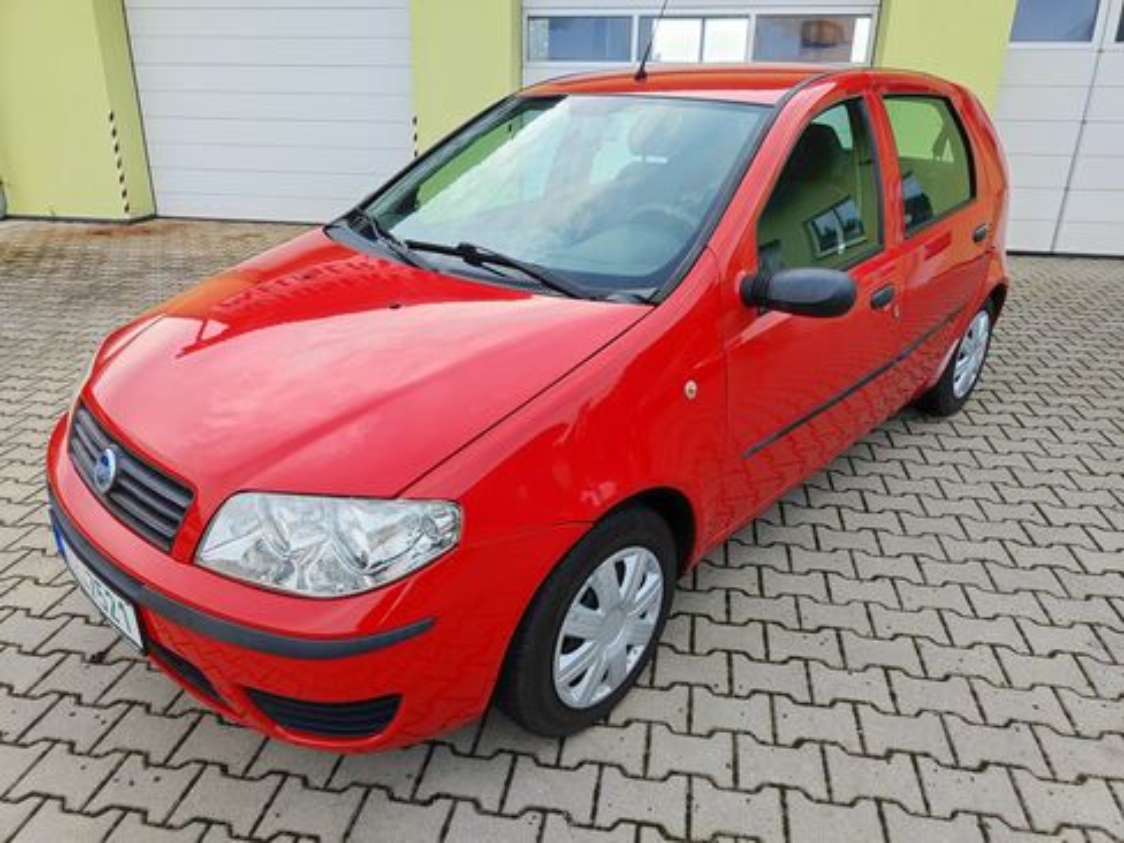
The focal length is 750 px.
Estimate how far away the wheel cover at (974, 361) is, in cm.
333.0
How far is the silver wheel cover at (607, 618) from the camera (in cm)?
173.2
